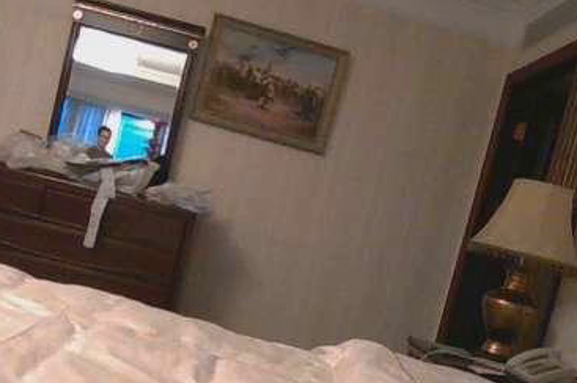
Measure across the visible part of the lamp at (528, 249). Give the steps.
True size ≈ 58.0 cm
Endpoints: (483, 310), (572, 190)
Size in the image = √((572 − 483)² + (310 − 190)²) = 149 px
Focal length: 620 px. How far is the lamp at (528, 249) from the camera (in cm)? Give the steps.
Distance = focal length × true size / size in the image = 620 × 58.0 / 149 = 241.3 cm
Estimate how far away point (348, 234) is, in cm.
376.1
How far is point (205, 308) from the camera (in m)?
3.737
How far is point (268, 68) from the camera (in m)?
3.610
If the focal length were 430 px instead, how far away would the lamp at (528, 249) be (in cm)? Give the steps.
Distance = focal length × true size / size in the image = 430 × 58.0 / 149 = 167.4 cm
